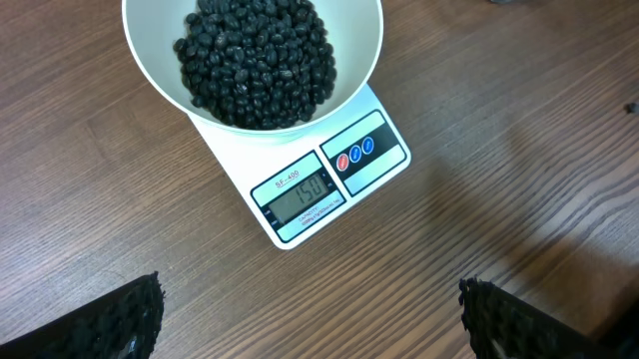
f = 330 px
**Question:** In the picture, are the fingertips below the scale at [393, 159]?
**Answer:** yes

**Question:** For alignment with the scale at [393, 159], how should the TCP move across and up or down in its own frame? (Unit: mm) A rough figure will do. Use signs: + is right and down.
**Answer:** [+68, +43]

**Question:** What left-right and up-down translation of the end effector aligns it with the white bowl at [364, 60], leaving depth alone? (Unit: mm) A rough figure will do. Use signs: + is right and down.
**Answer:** [+32, -47]

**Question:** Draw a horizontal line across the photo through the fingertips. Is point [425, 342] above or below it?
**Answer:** below

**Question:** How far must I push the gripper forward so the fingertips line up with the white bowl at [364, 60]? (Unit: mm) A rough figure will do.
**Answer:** 177

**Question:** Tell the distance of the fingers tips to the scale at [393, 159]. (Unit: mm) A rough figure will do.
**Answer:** 225

